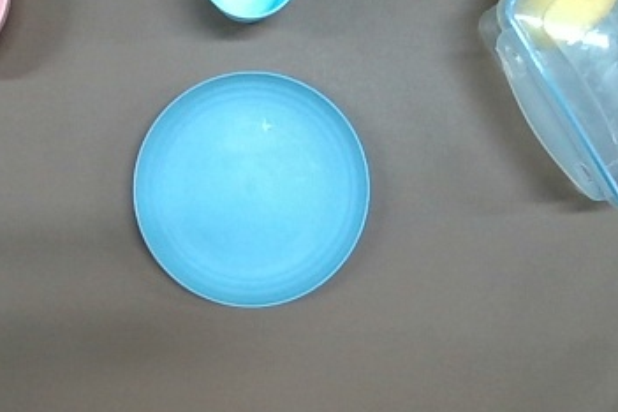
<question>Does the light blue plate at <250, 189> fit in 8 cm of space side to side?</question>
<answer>no</answer>
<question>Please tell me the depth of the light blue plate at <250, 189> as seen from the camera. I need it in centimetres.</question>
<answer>60.0 cm</answer>
